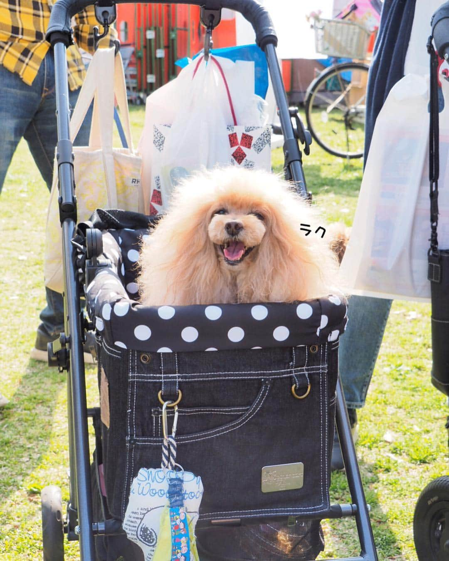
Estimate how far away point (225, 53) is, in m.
2.447
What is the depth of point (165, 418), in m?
1.365
